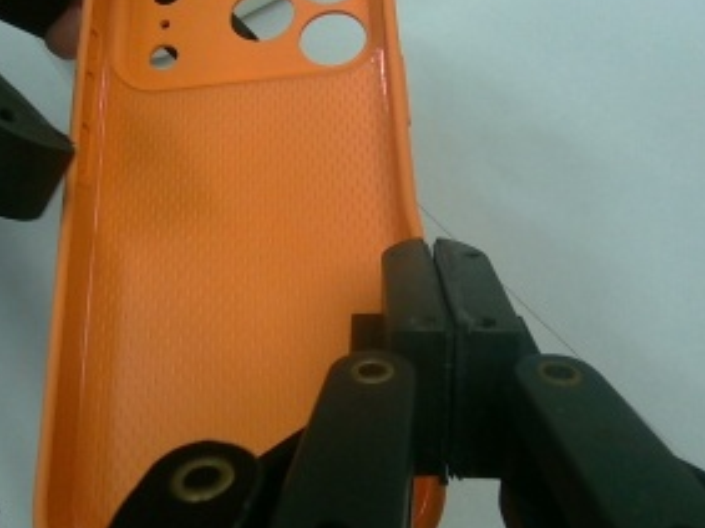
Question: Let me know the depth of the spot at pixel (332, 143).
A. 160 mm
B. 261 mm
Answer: A.

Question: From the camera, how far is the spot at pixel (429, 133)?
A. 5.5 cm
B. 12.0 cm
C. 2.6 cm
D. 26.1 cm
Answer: D.

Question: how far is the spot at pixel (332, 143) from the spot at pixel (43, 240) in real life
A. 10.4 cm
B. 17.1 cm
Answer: B.

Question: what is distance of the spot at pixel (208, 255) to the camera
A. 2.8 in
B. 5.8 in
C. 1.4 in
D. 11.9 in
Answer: B.

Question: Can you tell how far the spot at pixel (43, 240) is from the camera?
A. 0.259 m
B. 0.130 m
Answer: A.

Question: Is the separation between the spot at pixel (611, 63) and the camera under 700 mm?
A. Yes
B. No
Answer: A.

